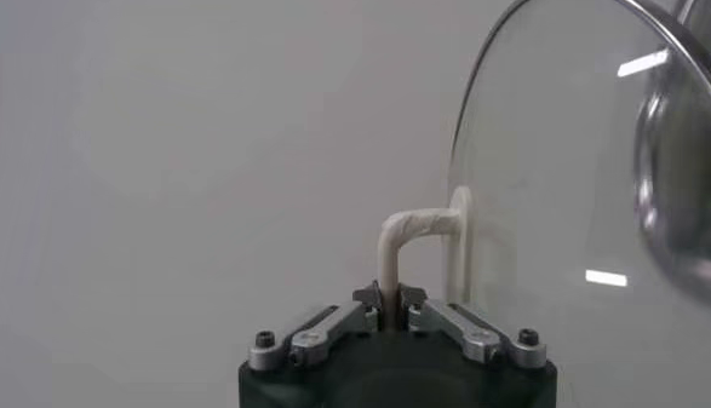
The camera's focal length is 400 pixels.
> If you measured straight from the surface at <379, 74> to the surface at <258, 126> with a ruler, what would you get?
A) 11.5 inches B) 18.1 inches C) 4.7 inches D) 7.4 inches
D
> Is distance camera to the surface at <374, 51> smaller than 50 inches?
A) Yes B) No
A
> Distance between the surface at <374, 51> and the surface at <463, 11> please
A) 8.3 inches B) 13.4 inches C) 5.1 inches D) 21.8 inches
C
> Tell me the distance from the viewpoint to the surface at <7, 59>.
A) 23.8 inches B) 43.0 inches C) 77.5 inches
A
> The surface at <258, 126> is how far from the camera?
A) 12.4 inches B) 22.6 inches C) 3.7 inches D) 6.8 inches
B
